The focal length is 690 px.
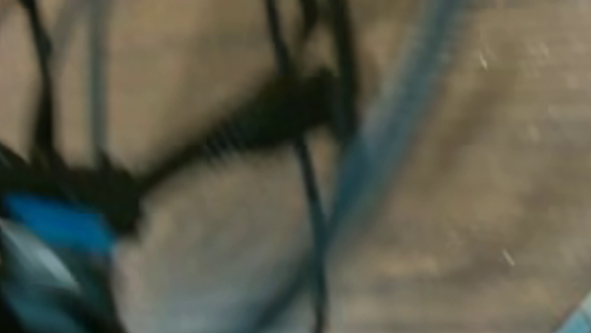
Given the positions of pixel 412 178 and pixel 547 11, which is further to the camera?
pixel 412 178

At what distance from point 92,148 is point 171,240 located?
0.316 feet

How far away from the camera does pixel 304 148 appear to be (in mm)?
291

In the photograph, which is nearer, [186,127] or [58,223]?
[58,223]

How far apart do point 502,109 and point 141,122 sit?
0.747 feet

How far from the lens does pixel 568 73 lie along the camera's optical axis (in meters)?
0.20

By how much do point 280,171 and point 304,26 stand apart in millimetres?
64

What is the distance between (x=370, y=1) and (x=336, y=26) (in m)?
0.02

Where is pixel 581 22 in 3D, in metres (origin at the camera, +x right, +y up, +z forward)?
(0.083, 0.042, 0.196)

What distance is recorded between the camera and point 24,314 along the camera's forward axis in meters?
0.17

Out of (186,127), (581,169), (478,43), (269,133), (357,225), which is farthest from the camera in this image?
(186,127)

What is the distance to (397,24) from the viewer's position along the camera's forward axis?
9.72 inches

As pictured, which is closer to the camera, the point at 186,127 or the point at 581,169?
the point at 581,169

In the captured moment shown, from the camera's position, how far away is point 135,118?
393 mm

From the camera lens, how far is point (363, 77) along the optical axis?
0.26m

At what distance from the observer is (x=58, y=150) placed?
474mm

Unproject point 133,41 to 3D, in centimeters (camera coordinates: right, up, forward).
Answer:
(-8.7, 6.8, 38.6)

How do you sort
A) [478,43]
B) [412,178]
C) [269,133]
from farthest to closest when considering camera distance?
[269,133], [412,178], [478,43]

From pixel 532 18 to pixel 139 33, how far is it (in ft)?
0.77

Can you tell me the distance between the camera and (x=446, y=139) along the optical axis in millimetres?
237

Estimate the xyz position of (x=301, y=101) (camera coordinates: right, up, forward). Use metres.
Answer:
(0.003, 0.027, 0.289)

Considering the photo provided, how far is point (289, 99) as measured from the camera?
0.29m
